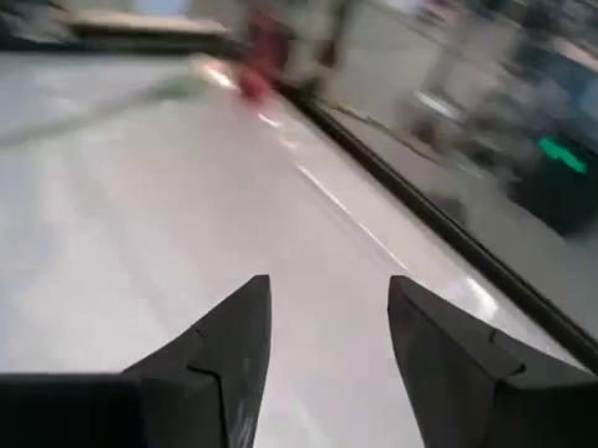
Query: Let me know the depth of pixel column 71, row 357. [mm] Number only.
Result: 256
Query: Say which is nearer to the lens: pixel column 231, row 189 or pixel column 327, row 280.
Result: pixel column 327, row 280
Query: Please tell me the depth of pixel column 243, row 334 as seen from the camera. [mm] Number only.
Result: 71
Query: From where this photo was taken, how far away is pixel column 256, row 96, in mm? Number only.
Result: 607
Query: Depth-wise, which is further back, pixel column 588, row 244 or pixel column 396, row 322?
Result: pixel column 588, row 244
